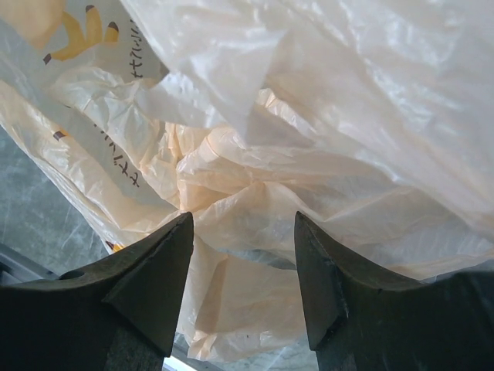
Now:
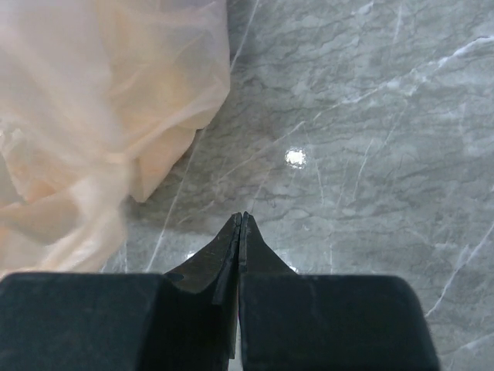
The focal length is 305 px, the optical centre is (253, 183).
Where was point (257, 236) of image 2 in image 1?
on the gripper
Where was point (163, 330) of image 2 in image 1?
on the gripper
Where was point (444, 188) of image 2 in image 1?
out of view
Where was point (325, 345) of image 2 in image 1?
on the gripper
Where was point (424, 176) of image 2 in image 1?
out of view
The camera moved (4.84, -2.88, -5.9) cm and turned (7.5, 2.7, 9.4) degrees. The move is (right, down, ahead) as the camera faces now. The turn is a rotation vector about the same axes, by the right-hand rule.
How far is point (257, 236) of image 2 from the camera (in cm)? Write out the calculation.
Match in image 1: it moves with the camera, so can't triangulate
Depth: about 11.3 cm
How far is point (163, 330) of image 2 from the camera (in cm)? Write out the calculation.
Match in image 1: it moves with the camera, so can't triangulate
Depth: about 3.7 cm
